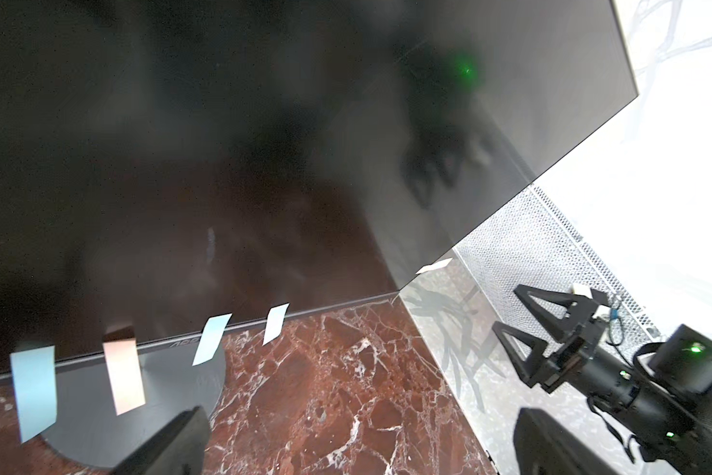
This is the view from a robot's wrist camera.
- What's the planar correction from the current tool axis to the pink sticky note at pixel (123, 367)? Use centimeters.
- It's 18.3 cm to the left and 10.6 cm down.
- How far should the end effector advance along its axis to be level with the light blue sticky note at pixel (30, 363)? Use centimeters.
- Close to 8.9 cm.
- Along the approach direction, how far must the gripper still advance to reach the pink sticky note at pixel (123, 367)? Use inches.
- 4.7 in or so.
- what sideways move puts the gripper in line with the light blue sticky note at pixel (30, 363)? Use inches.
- 8.3 in to the left, approximately.
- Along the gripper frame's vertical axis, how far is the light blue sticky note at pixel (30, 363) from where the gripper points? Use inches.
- It's 2.7 in down.
